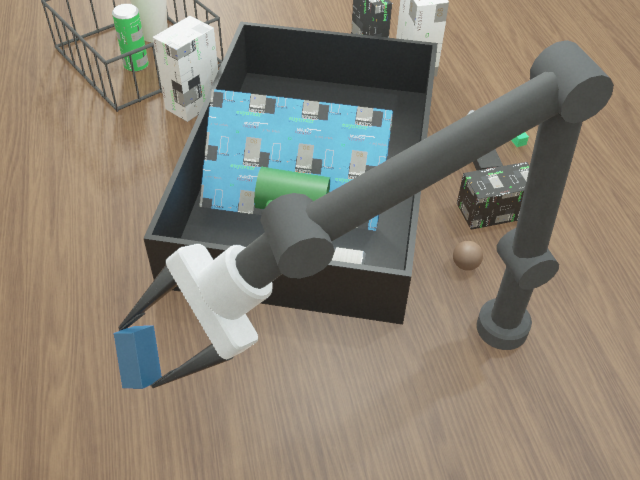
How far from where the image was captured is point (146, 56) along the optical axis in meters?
1.552

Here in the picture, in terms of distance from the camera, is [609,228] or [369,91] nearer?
[609,228]

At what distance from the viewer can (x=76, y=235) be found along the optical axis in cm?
124.5

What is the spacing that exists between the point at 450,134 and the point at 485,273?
1.666ft

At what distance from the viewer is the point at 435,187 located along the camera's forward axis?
133.7cm

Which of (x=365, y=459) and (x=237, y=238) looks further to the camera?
(x=237, y=238)

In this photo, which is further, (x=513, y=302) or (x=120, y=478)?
(x=513, y=302)

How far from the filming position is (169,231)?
1173 mm

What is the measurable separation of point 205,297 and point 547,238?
1.480ft

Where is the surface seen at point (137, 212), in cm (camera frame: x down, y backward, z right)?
(-4.9, -128.4, -32.2)

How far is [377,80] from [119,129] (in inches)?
21.00

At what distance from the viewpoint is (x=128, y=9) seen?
4.837 feet

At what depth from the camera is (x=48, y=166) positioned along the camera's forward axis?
4.457 ft

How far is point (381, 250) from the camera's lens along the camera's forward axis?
1.229 metres

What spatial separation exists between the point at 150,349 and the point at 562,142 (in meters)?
0.532

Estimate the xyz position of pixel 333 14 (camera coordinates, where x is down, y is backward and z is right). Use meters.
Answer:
(-0.533, -1.721, 0.032)

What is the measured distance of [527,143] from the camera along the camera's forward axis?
4.668ft
